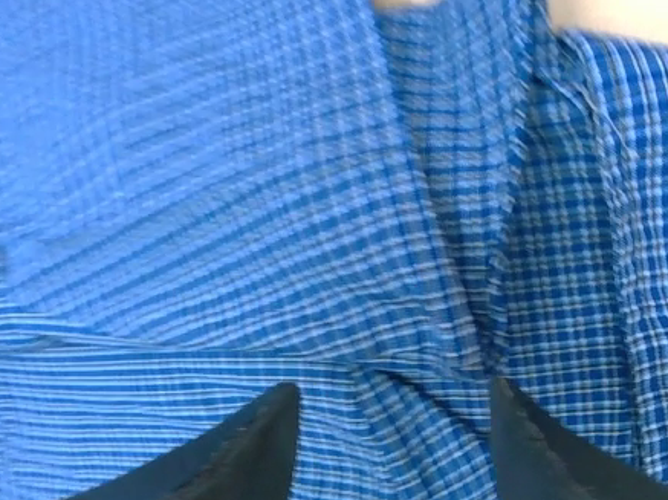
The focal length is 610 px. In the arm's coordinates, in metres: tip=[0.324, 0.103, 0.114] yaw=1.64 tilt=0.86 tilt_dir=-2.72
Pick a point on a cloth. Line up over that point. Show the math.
Cloth: at (225, 181)
Going straight down, the gripper lands at: (458, 362)
Gap right in the image ≈ -0.082 m
Gap up in the image ≈ 0.062 m
Image right, in the arm's axes = (cos(yaw), sin(yaw)) = (cos(1.64), sin(1.64)) = (-0.069, 0.998)
Image up, in the arm's axes = (-sin(yaw), cos(yaw)) = (-0.998, -0.069)
Move = gap right × image right + gap up × image up = -0.082 × (-0.069, 0.998) + 0.062 × (-0.998, -0.069) = (-0.056, -0.086) m
Goal = tip + move = (0.324, 0.103) + (-0.056, -0.086) = (0.268, 0.017) m
Distance to move = √((-0.056)² + (-0.086)²) = 0.103 m
Lined up before moving (within 0.02 m)? 0.103 ≥ 0.02, so no
